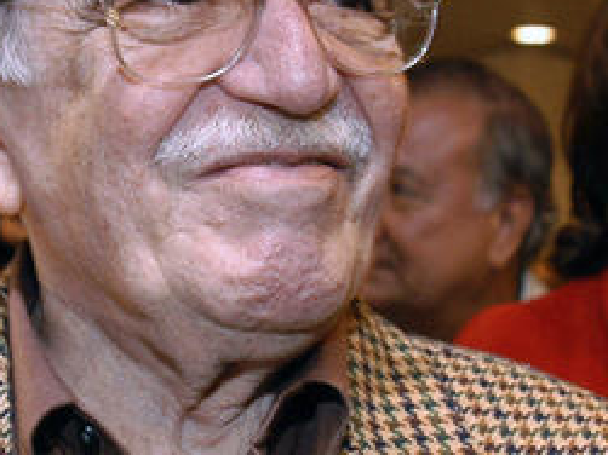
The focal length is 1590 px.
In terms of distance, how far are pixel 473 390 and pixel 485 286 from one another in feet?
6.20

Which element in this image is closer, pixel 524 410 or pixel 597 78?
pixel 524 410

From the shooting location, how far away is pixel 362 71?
1455mm

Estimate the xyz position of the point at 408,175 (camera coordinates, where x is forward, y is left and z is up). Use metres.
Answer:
(3.31, -0.21, 0.11)

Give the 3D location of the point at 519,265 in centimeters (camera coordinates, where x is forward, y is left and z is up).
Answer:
(358, -48, -8)

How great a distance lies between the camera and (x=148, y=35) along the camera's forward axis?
1.40 meters

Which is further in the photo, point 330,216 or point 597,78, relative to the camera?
point 597,78

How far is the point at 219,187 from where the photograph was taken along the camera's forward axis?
1364 millimetres

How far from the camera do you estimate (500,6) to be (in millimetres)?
9018

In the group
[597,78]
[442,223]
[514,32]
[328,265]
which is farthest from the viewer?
[514,32]

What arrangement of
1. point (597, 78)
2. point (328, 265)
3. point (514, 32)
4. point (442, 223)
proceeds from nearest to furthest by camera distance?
point (328, 265) < point (597, 78) < point (442, 223) < point (514, 32)

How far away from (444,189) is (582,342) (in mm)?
996

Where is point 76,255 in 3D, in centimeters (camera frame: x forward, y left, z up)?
(146, 21, -3)

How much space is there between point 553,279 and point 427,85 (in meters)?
0.75

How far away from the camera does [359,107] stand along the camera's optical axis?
4.77 feet

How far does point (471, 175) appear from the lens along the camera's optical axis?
3.36 meters

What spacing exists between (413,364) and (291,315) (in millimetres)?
258

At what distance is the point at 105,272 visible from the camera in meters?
1.42

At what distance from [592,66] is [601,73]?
0.09ft

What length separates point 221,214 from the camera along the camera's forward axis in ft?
4.46

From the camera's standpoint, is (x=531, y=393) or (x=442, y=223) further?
(x=442, y=223)

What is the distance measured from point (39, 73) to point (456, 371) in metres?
0.50

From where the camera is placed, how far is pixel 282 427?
58.7 inches
